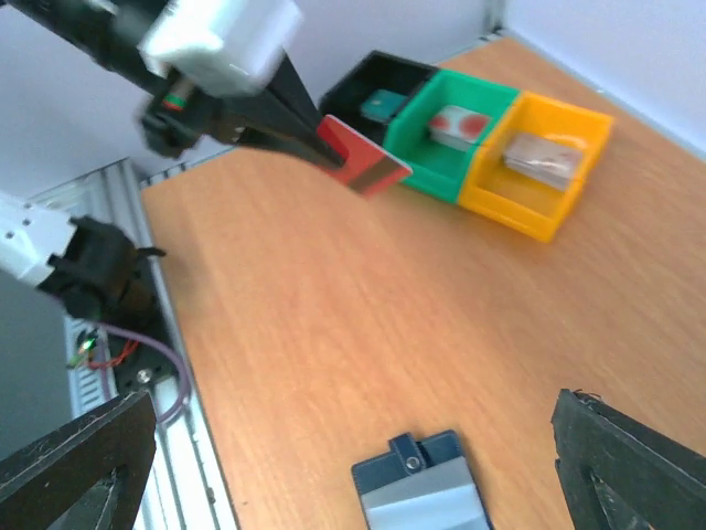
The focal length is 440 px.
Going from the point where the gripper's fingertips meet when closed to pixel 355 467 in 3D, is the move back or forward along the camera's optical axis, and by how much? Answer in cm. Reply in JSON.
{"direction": "forward", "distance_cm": 30.1}

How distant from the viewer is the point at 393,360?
18.49 inches

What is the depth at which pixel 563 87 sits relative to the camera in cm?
68.9

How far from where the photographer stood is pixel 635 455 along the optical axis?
6.7 centimetres

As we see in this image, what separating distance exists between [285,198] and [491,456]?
1.377ft

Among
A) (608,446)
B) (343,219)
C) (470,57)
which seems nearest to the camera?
(608,446)

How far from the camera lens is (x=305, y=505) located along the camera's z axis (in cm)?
40.1

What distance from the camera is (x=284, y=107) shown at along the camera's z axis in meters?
0.226

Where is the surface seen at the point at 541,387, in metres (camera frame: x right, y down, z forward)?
(0.193, 0.126, 0.434)

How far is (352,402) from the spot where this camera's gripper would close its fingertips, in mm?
371

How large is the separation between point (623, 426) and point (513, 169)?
57.2 centimetres

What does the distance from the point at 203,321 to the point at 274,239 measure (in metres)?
0.141

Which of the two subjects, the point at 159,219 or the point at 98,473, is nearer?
the point at 98,473

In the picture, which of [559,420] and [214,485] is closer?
[559,420]

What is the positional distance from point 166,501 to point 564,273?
0.489m

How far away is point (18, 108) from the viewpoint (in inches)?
23.35

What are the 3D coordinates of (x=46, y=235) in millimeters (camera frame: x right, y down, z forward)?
(-282, -24, 399)

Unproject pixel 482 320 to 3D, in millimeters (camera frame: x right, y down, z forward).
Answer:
(148, 66, 482)

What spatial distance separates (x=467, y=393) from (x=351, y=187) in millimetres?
272

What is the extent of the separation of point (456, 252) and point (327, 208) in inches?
7.39

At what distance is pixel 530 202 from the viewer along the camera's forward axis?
1.853ft

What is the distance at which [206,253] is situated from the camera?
588 mm

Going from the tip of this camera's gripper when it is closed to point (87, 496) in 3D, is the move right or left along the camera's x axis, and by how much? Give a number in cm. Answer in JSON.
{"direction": "left", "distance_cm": 5.0}

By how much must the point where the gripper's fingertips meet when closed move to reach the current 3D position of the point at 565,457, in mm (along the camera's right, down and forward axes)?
(44, 7, -6)

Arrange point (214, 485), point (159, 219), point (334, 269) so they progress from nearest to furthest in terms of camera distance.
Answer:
point (214, 485) < point (334, 269) < point (159, 219)

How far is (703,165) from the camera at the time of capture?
1.860 ft
